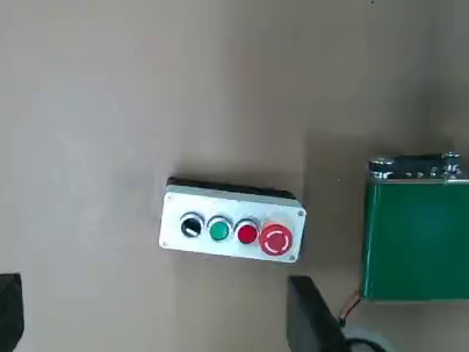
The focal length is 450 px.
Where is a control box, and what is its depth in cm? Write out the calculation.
Position in the image: (209, 217)
Endpoints: (163, 212), (303, 228)
Size in pixels = √((303 − 163)² + (228 − 212)²) = 141 px
Actual size ≈ 16.8 cm
Distance = focal length × actual size / size in pixels = 450 × 16.8 / 141 = 53.6 cm
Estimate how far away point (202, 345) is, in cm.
64.4
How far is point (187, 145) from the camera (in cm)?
58.9
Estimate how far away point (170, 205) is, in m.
0.536
